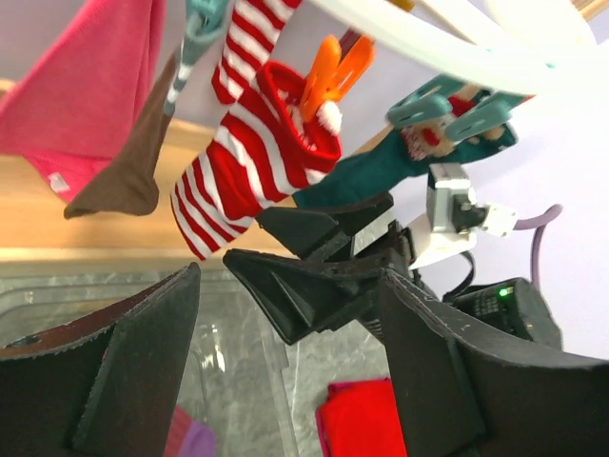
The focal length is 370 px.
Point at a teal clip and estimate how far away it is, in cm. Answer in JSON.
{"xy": [491, 113], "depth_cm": 23.8}
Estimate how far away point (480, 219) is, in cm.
24.4
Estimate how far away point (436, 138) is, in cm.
36.0
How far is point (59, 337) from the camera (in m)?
0.079
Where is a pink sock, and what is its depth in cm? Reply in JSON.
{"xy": [68, 114], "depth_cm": 41.2}
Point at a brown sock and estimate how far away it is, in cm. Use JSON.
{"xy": [124, 188], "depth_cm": 31.3}
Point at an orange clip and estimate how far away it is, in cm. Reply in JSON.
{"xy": [330, 78], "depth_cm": 19.7}
